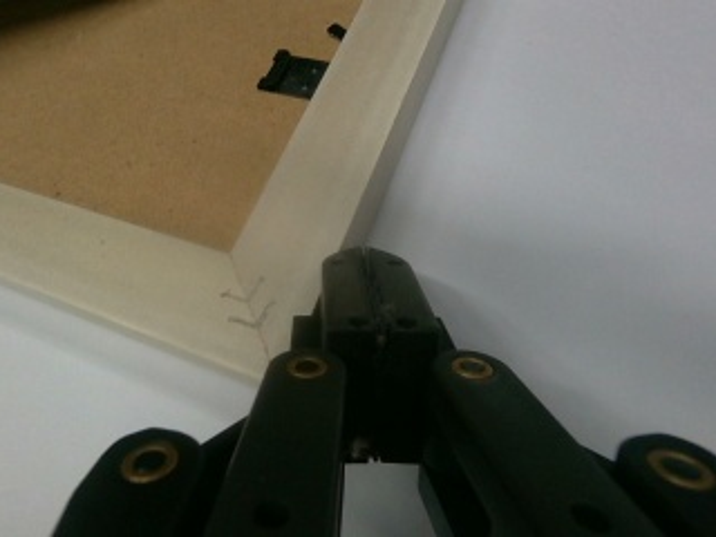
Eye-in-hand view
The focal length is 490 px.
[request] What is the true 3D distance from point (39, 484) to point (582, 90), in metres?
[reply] 0.184 meters
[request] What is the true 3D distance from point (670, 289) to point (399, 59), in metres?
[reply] 0.094 meters
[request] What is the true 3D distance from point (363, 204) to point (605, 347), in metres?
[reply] 0.065 meters
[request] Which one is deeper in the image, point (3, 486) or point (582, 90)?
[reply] Point (582, 90)
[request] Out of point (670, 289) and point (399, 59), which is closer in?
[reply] Point (670, 289)
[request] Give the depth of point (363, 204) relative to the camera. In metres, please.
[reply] 0.120 meters
